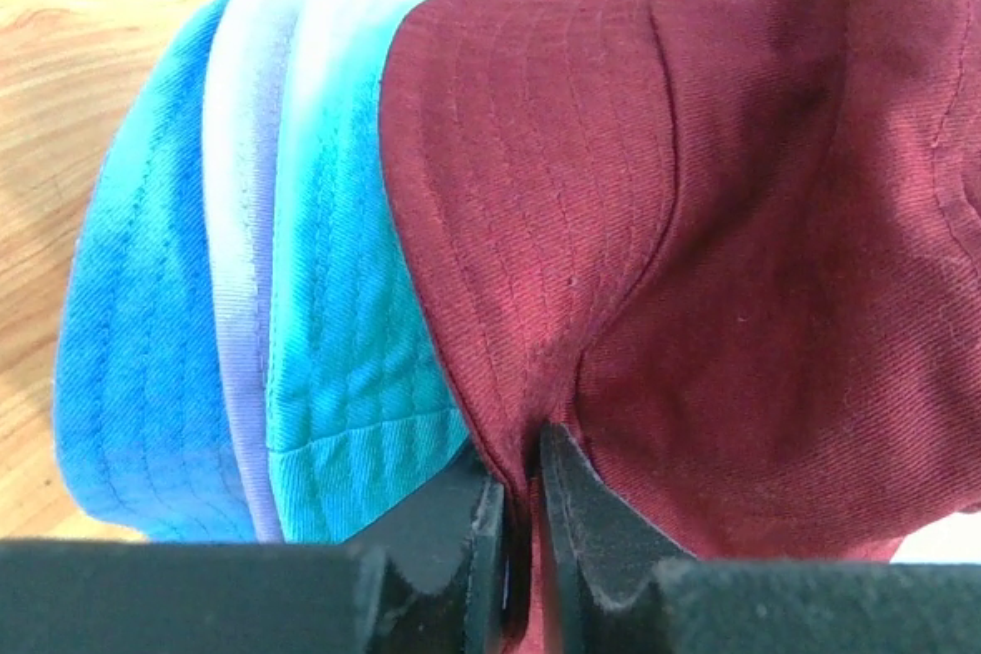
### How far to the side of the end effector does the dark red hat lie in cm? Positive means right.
+4.8

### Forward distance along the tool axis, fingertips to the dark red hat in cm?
1.0

